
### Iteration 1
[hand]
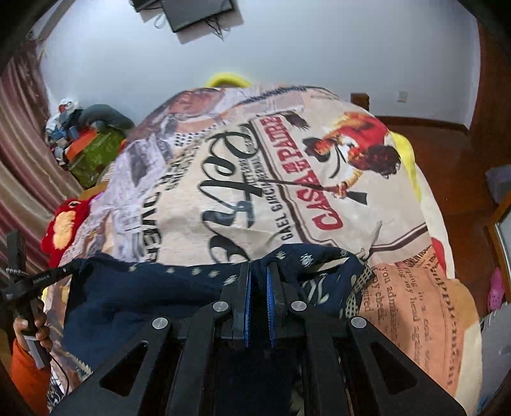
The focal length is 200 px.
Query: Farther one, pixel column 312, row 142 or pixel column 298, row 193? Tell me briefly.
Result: That would be pixel column 312, row 142.
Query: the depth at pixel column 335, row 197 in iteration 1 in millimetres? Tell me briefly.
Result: The depth is 239mm.

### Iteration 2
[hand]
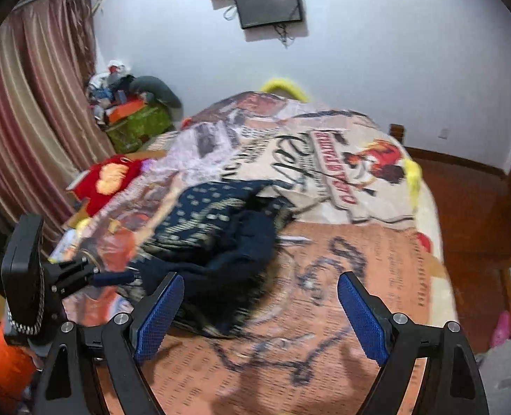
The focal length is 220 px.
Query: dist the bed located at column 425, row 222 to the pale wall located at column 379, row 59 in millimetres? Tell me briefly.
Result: About 1220mm apart.
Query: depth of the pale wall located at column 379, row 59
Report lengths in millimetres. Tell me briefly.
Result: That's 956mm.
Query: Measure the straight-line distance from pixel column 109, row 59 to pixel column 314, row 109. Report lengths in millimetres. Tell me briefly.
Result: Close to 2144mm.
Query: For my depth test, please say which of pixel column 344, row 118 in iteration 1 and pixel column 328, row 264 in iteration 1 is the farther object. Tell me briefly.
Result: Pixel column 344, row 118 in iteration 1, by depth.
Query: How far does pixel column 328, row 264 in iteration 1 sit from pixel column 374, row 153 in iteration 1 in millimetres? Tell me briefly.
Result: Around 211mm, point to point.

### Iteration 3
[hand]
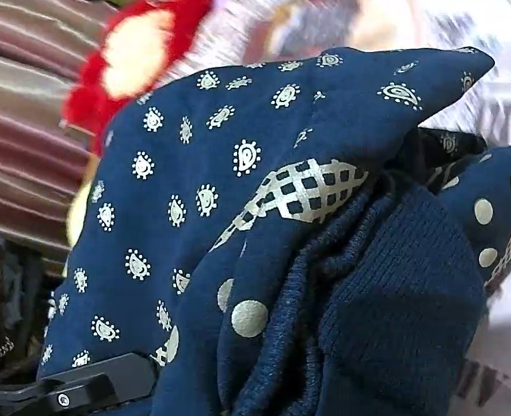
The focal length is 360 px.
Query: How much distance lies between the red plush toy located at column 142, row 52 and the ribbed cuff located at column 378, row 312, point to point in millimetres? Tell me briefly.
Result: It comes to 459mm.
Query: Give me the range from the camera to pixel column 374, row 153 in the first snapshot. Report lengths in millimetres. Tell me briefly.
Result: It's roughly 248mm from the lens.
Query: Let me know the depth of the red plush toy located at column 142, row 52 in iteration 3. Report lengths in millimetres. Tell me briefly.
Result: The depth is 422mm.
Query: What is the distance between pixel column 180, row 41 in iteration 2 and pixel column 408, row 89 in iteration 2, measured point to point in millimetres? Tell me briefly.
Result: It comes to 1697mm.
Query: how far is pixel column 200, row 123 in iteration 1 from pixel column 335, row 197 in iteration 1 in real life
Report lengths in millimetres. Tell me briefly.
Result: It's about 412mm.
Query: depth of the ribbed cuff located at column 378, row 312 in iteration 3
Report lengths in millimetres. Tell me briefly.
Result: Approximately 65mm.
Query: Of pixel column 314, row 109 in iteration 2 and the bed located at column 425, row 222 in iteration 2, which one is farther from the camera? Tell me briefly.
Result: Pixel column 314, row 109 in iteration 2, by depth.
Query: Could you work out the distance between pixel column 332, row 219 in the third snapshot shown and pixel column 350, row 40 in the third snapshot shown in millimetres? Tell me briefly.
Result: About 190mm apart.
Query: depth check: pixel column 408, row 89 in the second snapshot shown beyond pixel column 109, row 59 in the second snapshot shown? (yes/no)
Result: no
